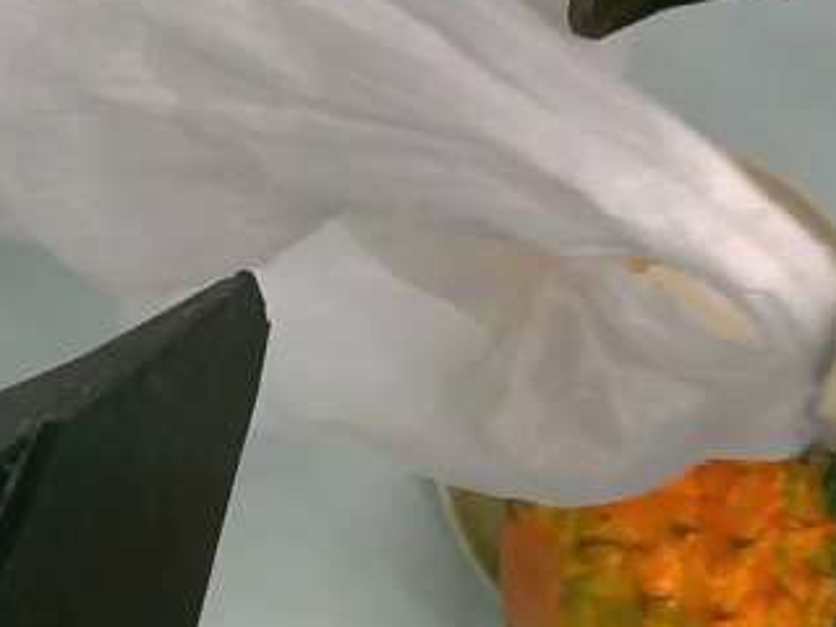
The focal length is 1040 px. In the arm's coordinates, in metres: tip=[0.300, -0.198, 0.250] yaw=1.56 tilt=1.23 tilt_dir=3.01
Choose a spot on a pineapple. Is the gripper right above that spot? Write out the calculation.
Pineapple: pixel (672, 610)
Spot straight below the gripper: (554, 289)
Offset right in the image ≈ 0.086 m
Offset up in the image ≈ -0.056 m
Image right, in the arm's axes = (cos(yaw), sin(yaw)) = (cos(1.56), sin(1.56)) = (0.011, 1.000)
Image up, in the arm's axes = (-sin(yaw), cos(yaw)) = (-1.000, 0.011)
Move = offset right * image right + offset up * image up = 0.086 * (0.011, 1.000) + (-0.056) * (-1.000, 0.011) = (0.057, 0.085) m
New position = tip + move = (0.300, -0.198) + (0.057, 0.085) = (0.357, -0.113) m
Length of the move = sqrt(0.057^2 + 0.085^2) = 0.102 m
Lined up (within 0.02 m)? 0.102 >= 0.02, so no
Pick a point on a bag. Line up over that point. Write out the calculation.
Bag: pixel (74, 92)
Spot straight below the gripper: (554, 289)
Offset right in the image ≈ -0.071 m
Offset up in the image ≈ 0.033 m
Image right, in the arm's axes = (cos(yaw), sin(yaw)) = (cos(1.56), sin(1.56)) = (0.011, 1.000)
Image up, in the arm's axes = (-sin(yaw), cos(yaw)) = (-1.000, 0.011)
Move = offset right * image right + offset up * image up = -0.071 * (0.011, 1.000) + 0.033 * (-1.000, 0.011) = (-0.034, -0.071) m
New position = tip + move = (0.300, -0.198) + (-0.034, -0.071) = (0.266, -0.269) m
Length of the move = sqrt((-0.034)^2 + (-0.071)^2) = 0.079 m
Lined up before moving (within 0.02 m)? 0.079 >= 0.02, so no
